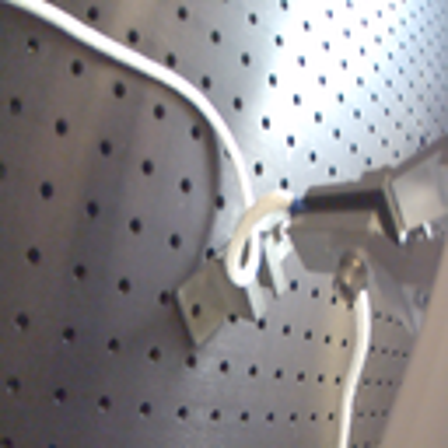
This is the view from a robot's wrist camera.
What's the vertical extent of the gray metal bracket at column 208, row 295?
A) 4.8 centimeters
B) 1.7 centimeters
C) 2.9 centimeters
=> C) 2.9 centimeters
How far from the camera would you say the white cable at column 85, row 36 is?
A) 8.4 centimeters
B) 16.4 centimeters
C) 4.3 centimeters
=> B) 16.4 centimeters
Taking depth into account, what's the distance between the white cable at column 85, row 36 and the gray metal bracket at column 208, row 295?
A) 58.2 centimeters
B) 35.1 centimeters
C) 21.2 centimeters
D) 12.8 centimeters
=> D) 12.8 centimeters
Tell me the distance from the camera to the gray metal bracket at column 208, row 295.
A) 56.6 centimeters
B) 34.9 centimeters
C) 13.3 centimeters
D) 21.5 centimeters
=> D) 21.5 centimeters
